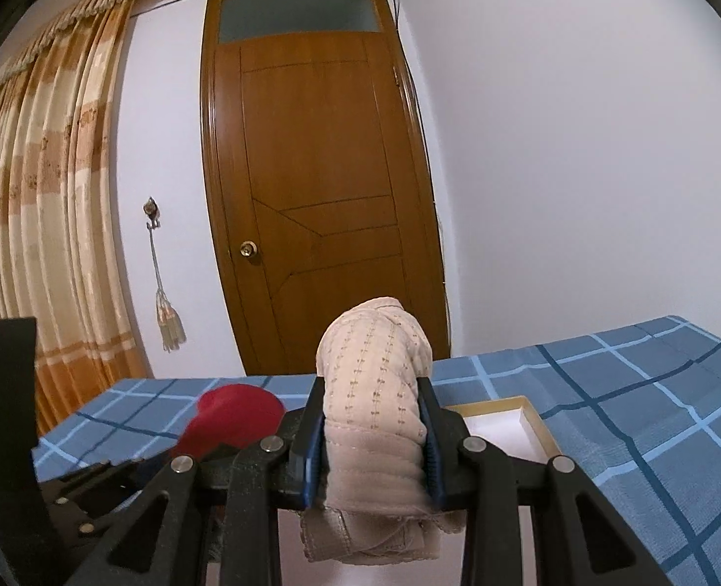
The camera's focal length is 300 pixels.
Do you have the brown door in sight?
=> yes
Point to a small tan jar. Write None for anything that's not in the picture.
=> None
